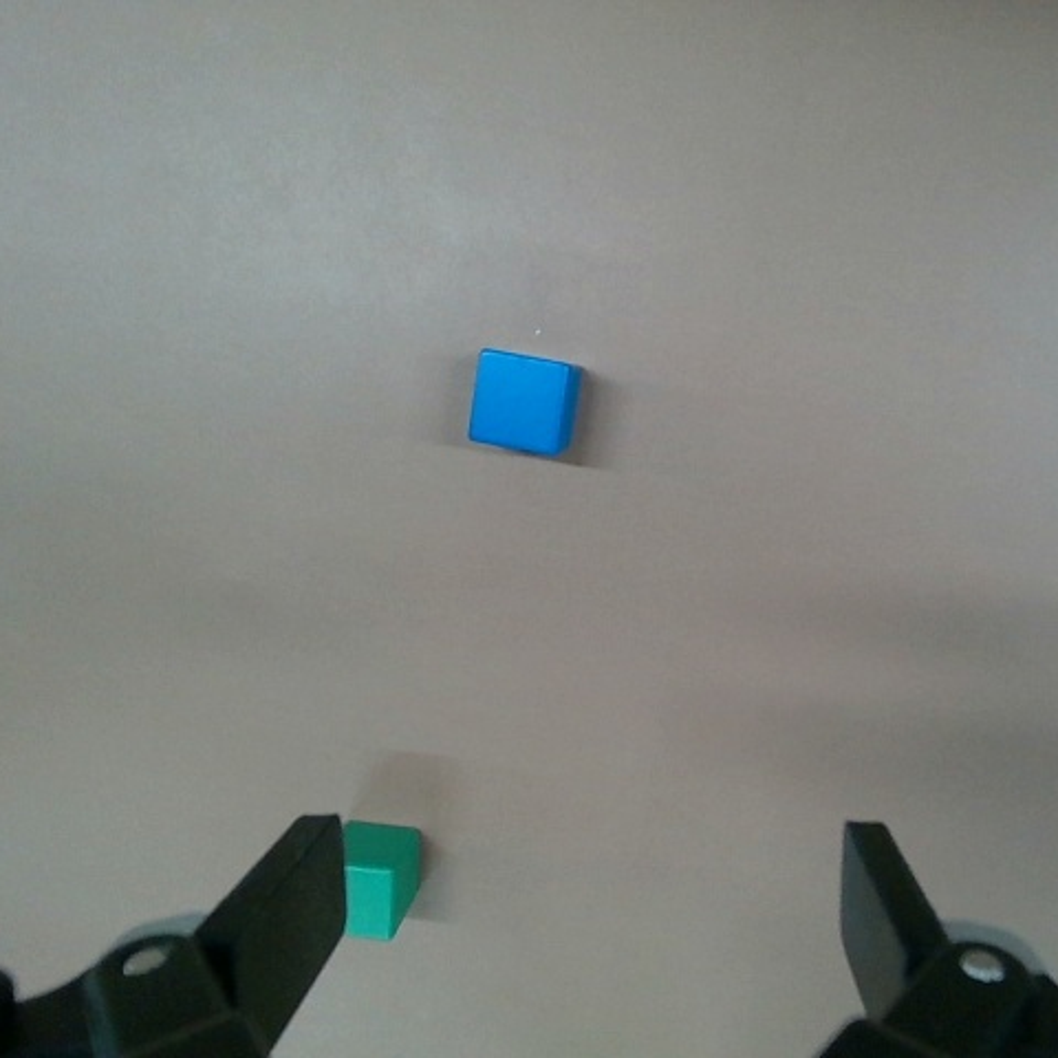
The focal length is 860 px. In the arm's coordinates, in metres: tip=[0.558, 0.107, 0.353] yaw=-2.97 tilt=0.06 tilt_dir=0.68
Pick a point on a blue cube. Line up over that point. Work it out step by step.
Blue cube: pixel (527, 404)
Where the gripper would land: (665, 544)
Offset right in the picture: about -0.071 m
Offset up in the picture: about 0.085 m
Picture right, in the arm's axes = (cos(yaw), sin(yaw)) = (cos(-2.97), sin(-2.97)) = (-0.985, -0.171)
Picture up, in the arm's axes = (-sin(yaw), cos(yaw)) = (0.171, -0.985)
Move = offset right * picture right + offset up * picture up = -0.071 * (-0.985, -0.171) + 0.085 * (0.171, -0.985) = (0.084, -0.072) m
Goal = tip + move = (0.558, 0.107) + (0.084, -0.072) = (0.642, 0.035) m
Distance to move = sqrt(0.084^2 + (-0.072)^2) = 0.111 m
Lined up already (within 0.02 m)? 0.111 >= 0.02, so no
